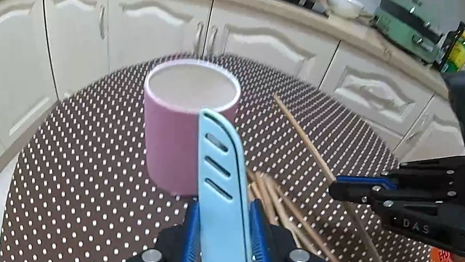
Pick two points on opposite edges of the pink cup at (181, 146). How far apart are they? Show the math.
True size ~ 13.2 cm
Opposite edges: (173, 194), (197, 60)
Apparent size = sqrt((197 - 173)**2 + (194 - 60)**2) = 136 px
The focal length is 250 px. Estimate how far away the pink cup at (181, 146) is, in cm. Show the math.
Distance = focal length * true size / apparent size = 250 * 13.2 / 136 = 24.3 cm
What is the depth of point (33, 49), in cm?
85.3
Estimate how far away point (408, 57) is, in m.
0.66
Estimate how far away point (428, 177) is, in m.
0.16
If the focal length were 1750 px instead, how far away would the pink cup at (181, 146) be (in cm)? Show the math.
Distance = focal length * true size / apparent size = 1750 * 13.2 / 136 = 169.9 cm
